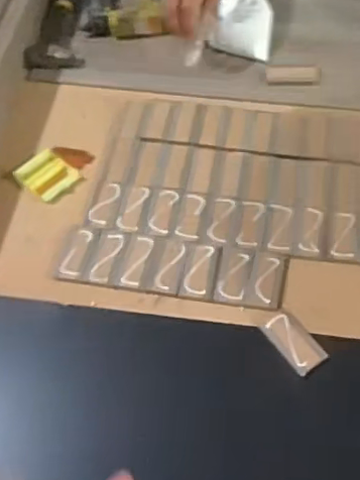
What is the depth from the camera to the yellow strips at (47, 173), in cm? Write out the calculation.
Edges: (29, 159), (66, 193)
True size across the view ≈ 7.1 cm
Size in the image = sqrt((66 - 29)^2 + (193 - 159)^2) = 50 px
Focal length ≈ 570 px
Depth = focal length * true size / size in the image = 570 * 7.1 / 50 = 80.9 cm
